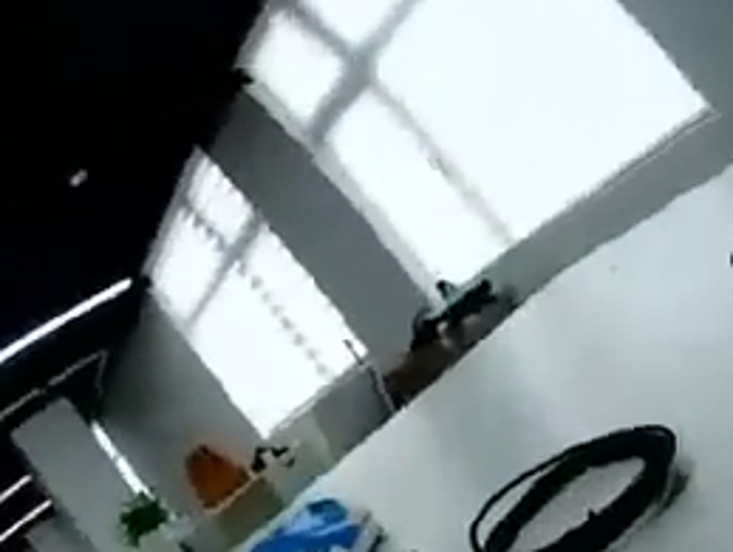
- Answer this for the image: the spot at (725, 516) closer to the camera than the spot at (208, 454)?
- yes
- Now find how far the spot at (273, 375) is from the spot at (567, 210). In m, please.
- 3.11m
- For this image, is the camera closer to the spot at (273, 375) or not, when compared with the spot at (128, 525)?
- no
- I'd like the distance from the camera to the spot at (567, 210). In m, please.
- 2.53m
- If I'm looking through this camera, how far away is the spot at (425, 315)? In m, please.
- 3.12m
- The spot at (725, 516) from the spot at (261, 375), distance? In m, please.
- 4.97m
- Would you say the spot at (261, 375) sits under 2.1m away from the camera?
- no
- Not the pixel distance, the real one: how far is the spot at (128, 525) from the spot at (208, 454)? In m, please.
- 0.84m
